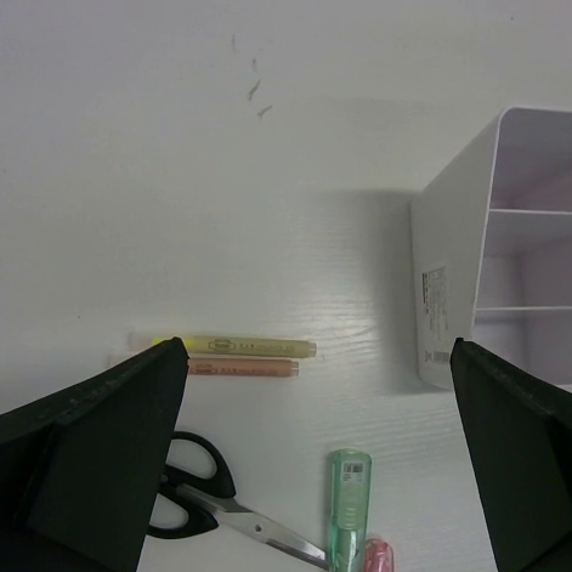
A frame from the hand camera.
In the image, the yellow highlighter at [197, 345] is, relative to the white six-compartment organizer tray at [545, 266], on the left.
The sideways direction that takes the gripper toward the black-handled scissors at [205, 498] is left.
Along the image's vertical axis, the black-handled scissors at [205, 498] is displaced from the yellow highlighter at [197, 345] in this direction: down.
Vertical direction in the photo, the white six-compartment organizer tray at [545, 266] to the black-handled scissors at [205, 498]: down.
